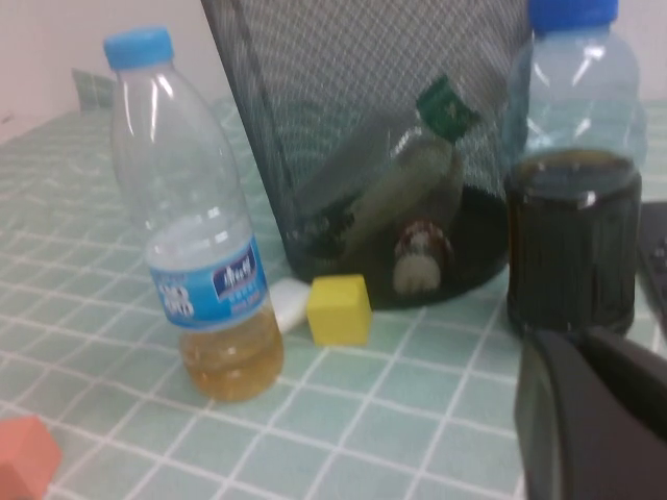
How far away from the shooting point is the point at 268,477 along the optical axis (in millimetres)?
365

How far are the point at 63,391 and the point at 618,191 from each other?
0.403m

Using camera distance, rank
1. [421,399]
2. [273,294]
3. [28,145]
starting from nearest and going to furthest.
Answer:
[421,399]
[273,294]
[28,145]

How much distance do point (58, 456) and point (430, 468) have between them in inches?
9.16

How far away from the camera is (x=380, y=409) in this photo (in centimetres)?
39.4

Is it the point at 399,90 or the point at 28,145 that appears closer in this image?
the point at 399,90

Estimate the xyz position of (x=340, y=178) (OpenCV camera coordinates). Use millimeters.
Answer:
(6, -59, 436)

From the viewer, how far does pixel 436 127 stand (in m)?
0.407

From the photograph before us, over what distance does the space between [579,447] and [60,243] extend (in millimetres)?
724

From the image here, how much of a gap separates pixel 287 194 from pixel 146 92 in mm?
154

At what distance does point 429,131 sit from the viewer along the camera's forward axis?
409mm

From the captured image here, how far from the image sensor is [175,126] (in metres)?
0.324

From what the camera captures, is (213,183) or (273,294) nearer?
(213,183)

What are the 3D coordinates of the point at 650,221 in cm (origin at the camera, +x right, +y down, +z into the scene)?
(24.3, -3.2, 48.7)

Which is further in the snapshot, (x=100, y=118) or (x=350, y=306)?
(x=100, y=118)

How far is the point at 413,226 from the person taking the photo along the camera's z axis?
17.57 inches

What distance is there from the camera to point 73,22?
109.1 centimetres

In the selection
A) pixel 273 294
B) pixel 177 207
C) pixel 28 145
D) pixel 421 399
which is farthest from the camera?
pixel 28 145

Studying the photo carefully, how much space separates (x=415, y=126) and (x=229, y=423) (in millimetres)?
226

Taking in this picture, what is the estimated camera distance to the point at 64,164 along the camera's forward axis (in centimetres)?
96.2

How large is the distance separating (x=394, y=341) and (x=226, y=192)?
171 millimetres

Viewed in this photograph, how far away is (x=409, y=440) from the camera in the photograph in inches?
14.53

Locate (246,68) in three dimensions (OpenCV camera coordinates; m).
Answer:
(-0.052, -0.119, 0.386)
